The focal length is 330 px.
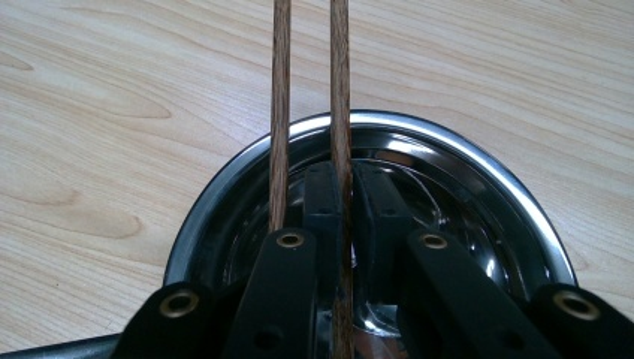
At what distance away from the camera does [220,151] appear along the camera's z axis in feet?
0.594

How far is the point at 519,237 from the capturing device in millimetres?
96

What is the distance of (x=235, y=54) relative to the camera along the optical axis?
0.200m

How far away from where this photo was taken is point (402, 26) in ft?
0.669

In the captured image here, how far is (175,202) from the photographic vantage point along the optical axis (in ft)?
0.567

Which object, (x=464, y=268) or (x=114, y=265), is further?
(x=114, y=265)

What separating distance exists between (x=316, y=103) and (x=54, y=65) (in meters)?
0.166

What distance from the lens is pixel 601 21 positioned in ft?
0.657

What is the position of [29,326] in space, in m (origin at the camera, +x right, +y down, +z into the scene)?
(-0.139, 0.071, 0.156)

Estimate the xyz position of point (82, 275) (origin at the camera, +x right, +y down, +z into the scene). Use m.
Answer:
(-0.118, 0.049, 0.163)

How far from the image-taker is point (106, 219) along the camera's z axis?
0.171 m

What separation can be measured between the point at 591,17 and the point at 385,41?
0.426ft

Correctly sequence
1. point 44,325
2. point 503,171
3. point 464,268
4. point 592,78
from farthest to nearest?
point 592,78 → point 44,325 → point 503,171 → point 464,268

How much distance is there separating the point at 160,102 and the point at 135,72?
29 millimetres

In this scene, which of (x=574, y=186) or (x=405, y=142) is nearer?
(x=405, y=142)

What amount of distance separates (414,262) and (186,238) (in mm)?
66

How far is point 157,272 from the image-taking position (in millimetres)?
162
